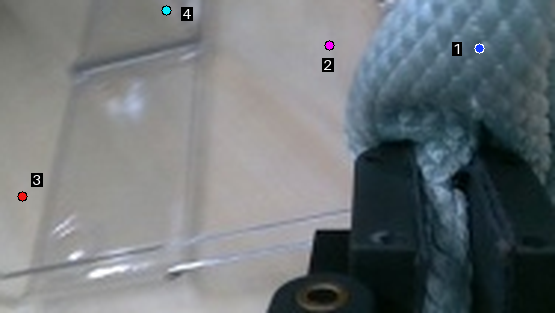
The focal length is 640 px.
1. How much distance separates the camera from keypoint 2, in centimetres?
19.0 cm
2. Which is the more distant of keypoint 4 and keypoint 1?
keypoint 4
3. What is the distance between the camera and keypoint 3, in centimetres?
19.2 cm
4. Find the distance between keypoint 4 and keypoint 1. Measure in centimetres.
15.4 cm
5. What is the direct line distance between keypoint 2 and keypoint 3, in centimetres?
9.7 cm
